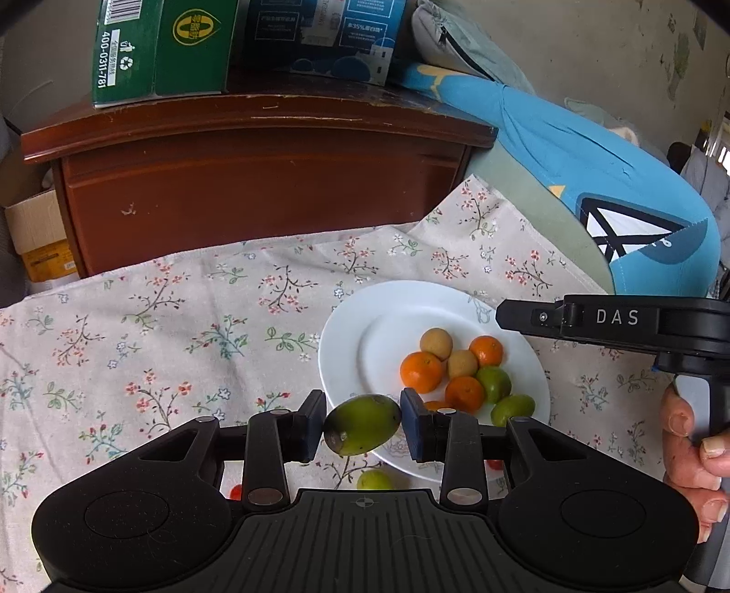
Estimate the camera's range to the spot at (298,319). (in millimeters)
Estimated at 295 mm.
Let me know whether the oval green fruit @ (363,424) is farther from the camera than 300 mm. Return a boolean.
False
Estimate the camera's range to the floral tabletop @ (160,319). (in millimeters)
It's 256 mm away.
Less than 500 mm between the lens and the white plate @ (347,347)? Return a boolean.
True
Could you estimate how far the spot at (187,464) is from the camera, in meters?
Its depth is about 0.068 m.
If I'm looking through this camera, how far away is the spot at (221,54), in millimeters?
Roughly 184 mm from the viewpoint.
